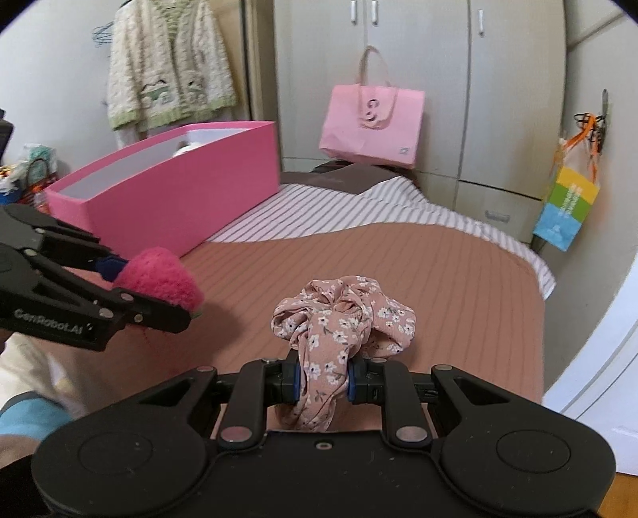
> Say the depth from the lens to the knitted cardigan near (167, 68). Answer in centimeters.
It's about 79.5 cm away.
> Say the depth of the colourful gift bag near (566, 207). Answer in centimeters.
It's about 47.0 cm away.
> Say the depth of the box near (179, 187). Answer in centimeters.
It's about 26.7 cm away.
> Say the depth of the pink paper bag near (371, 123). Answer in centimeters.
It's about 82.5 cm away.
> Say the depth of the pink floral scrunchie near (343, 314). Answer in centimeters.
It's about 12.1 cm away.
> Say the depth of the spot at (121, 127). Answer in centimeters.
It's about 80.0 cm away.
